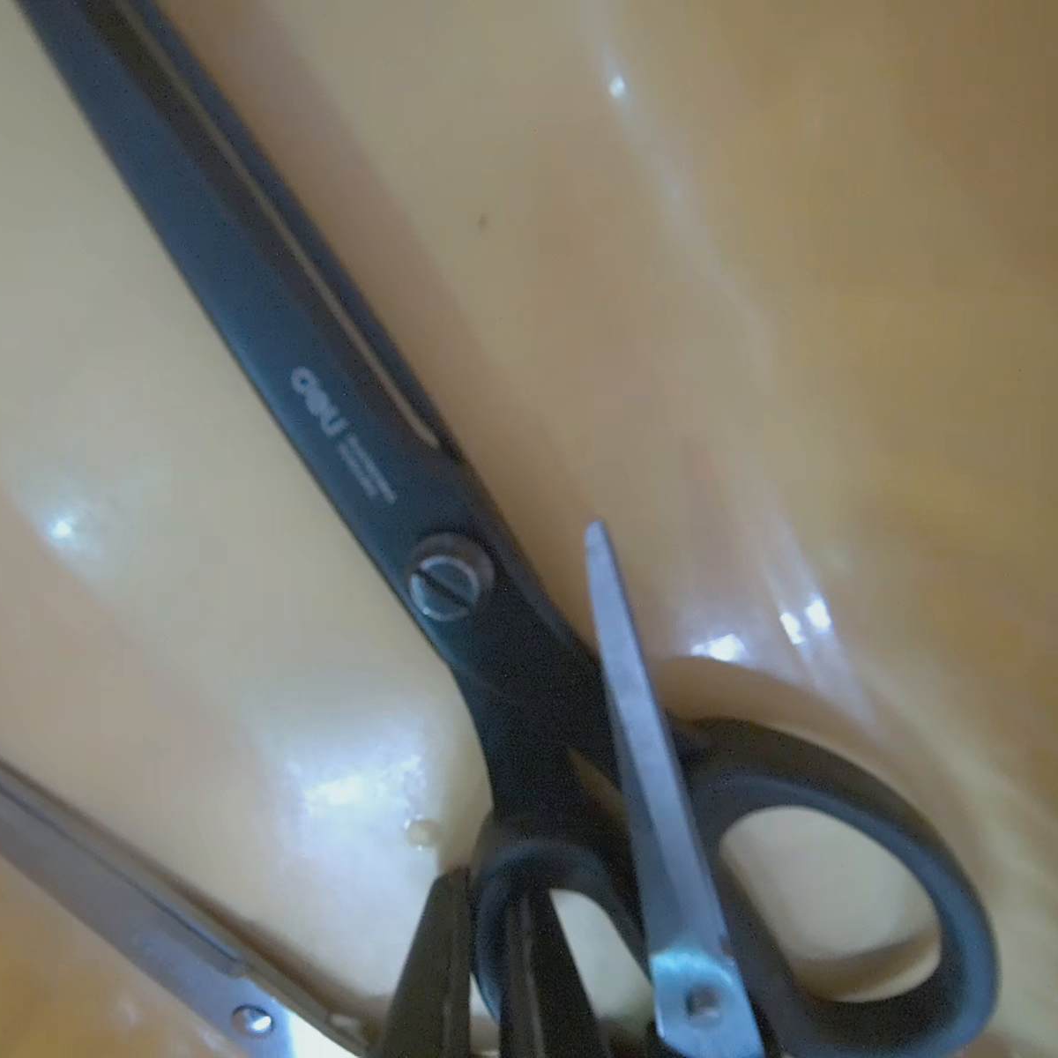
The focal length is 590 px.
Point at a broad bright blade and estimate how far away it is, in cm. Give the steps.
Position in the image: (60, 850)
Edges: (66, 907), (116, 844)
Size in pixels = sqrt((116 - 66)**2 + (907 - 844)**2) = 80 px
Actual size ~ 1.4 cm
Depth = focal length * actual size / size in pixels = 590 * 1.4 / 80 = 10.3 cm
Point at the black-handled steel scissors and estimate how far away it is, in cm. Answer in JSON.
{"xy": [347, 402], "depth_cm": 6.6}
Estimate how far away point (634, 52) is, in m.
0.06
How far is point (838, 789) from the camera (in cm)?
7.9
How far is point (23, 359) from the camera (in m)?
0.07
